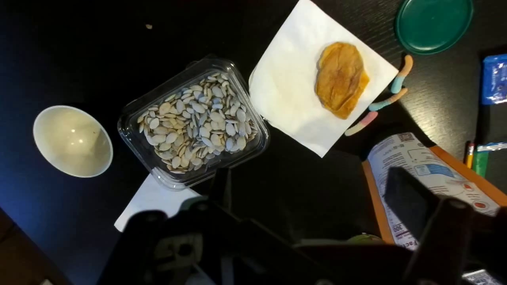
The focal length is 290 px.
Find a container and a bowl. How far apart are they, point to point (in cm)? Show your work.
Container: pixel (198, 126), depth ~ 43.6 cm
Bowl: pixel (73, 141), depth ~ 47.0 cm
Offset in the image plane ~ 20.9 cm
Depth offset = 47.0 - 43.6 = 3.4 cm
Distance = sqrt(offset in the image plane**2 + depth offset**2) = sqrt(20.9**2 + 3.4**2) = 21.2 cm
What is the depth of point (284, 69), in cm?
41.7
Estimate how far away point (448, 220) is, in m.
0.100
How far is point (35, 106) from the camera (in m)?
0.475
